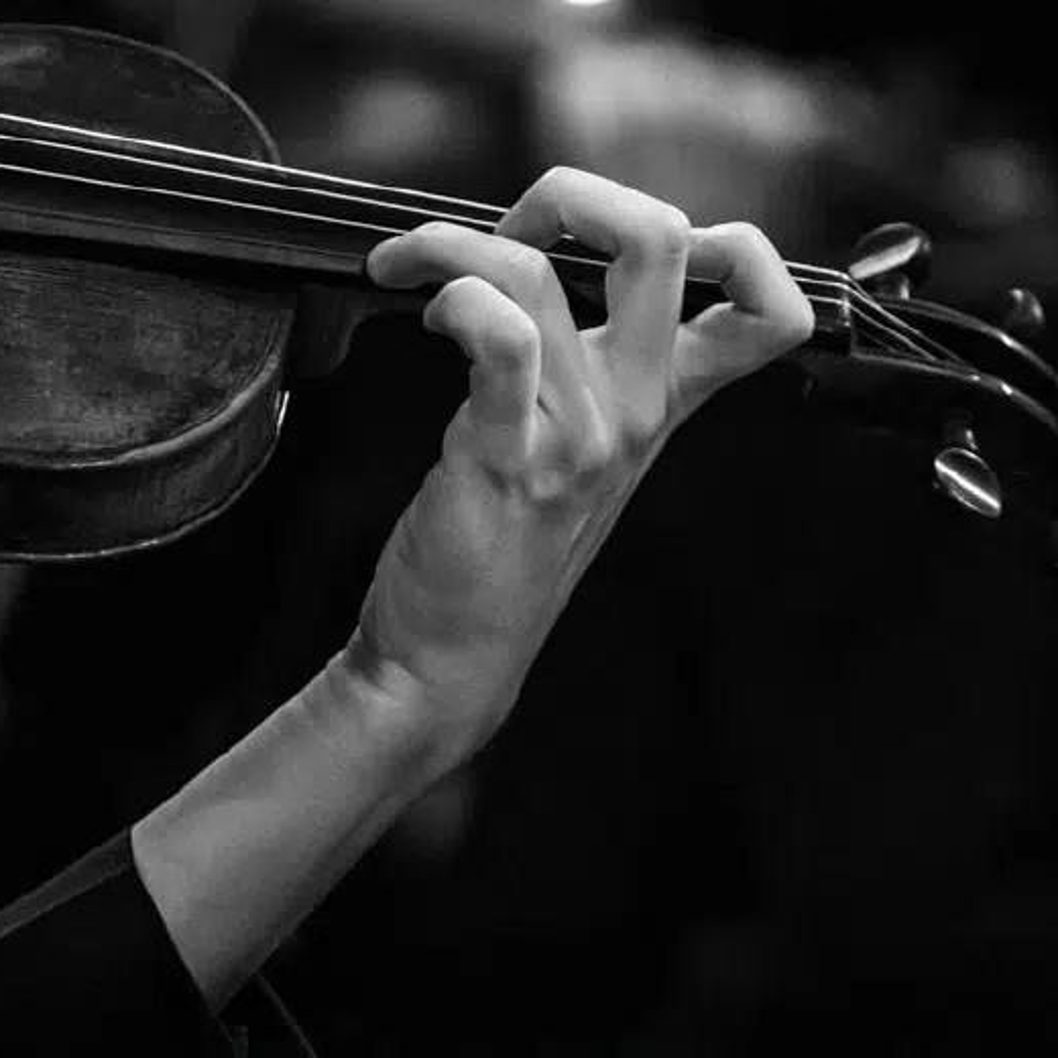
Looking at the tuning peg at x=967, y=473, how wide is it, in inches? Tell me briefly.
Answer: The tuning peg at x=967, y=473 is roughly 0.5 in across.
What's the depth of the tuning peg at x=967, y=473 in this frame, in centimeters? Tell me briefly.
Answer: The depth of the tuning peg at x=967, y=473 is 59.7 cm.
